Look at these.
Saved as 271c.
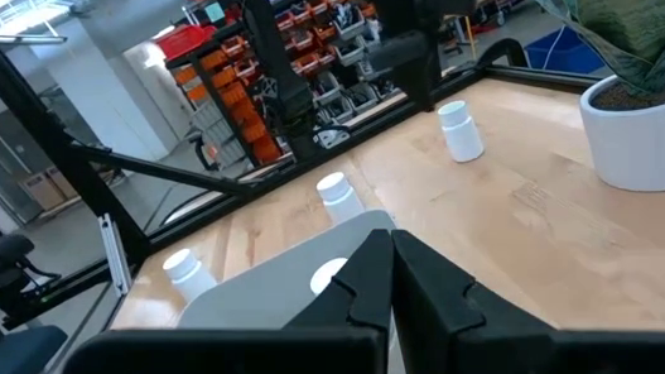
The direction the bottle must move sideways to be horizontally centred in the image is left.
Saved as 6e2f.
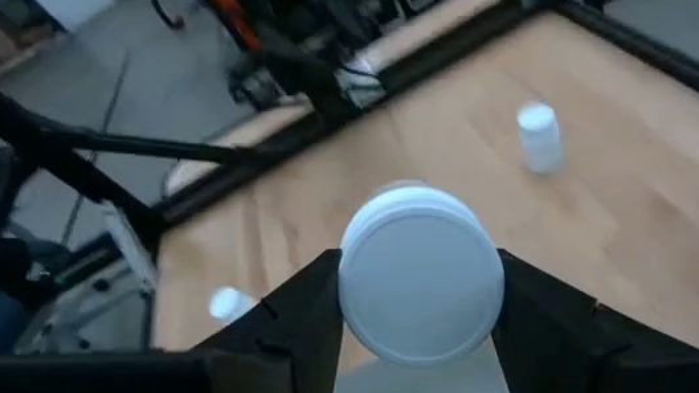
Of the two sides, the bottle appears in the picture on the right.
